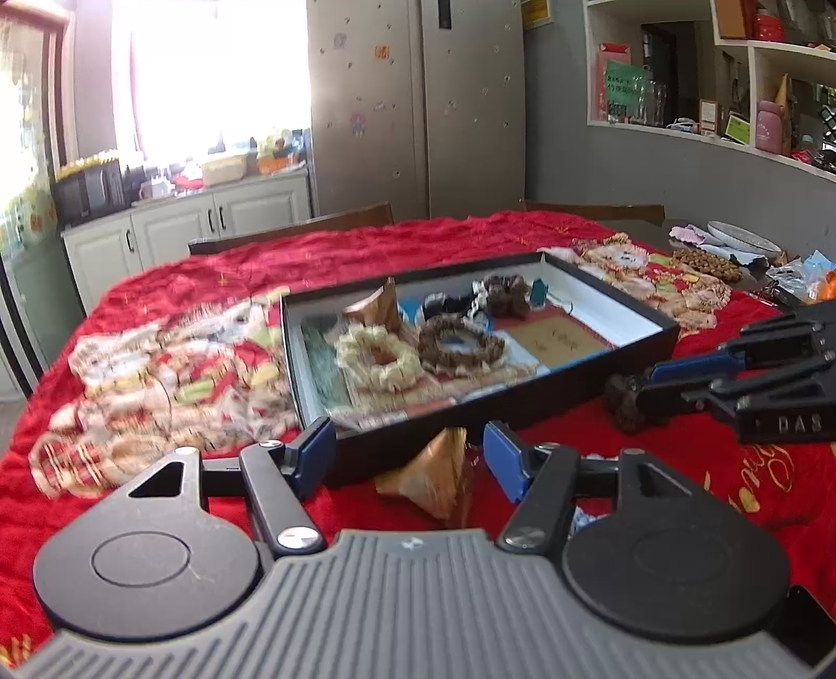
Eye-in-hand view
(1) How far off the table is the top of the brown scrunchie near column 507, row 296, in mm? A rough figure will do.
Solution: It reaches 38 millimetres.
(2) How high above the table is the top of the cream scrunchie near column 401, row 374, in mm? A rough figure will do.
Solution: Its top is 31 millimetres up.
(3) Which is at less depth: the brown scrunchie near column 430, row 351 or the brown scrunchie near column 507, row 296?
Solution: Should be the brown scrunchie near column 430, row 351.
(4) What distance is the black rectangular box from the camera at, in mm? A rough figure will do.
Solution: It's 336 millimetres away.
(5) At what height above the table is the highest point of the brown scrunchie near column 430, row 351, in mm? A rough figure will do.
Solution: It reaches 25 millimetres.
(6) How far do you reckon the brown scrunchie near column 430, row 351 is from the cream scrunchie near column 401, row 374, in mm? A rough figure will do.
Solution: Straight line: 40 millimetres.
